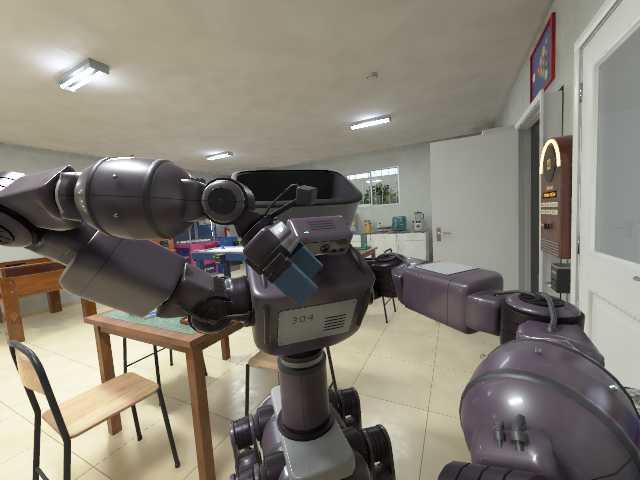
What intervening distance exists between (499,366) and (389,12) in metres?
2.459

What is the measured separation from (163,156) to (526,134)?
5.964 meters

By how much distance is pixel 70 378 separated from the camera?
2365mm

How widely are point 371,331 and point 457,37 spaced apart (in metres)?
2.851

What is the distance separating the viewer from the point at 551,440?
0.191 metres

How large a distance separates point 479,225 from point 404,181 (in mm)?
3335

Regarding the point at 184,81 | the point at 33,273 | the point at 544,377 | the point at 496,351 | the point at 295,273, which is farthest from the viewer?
the point at 33,273

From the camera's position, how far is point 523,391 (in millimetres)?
216

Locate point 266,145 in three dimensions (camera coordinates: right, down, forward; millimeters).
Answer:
(-1027, -1814, 5150)

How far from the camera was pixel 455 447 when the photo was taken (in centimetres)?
143.8

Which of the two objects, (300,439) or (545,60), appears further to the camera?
(545,60)

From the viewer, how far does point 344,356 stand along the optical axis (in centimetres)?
244.0

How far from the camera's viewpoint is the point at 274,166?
7.209 m

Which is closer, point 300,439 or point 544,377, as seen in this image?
point 544,377

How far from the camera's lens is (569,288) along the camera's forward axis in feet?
5.191

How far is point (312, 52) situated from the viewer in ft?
7.696

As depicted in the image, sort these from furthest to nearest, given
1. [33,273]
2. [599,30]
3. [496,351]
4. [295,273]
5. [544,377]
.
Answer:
[33,273] → [599,30] → [295,273] → [496,351] → [544,377]

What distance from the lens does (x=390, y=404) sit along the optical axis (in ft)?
5.877

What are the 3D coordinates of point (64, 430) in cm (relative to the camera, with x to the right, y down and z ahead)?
(-99.8, 74.4, 104.8)

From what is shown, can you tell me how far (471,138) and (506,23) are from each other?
90.7 cm

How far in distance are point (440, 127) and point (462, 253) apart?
2.890 metres

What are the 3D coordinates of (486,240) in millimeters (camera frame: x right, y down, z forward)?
(1707, 5, 2751)

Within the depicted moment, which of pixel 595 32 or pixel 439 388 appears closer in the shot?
pixel 595 32
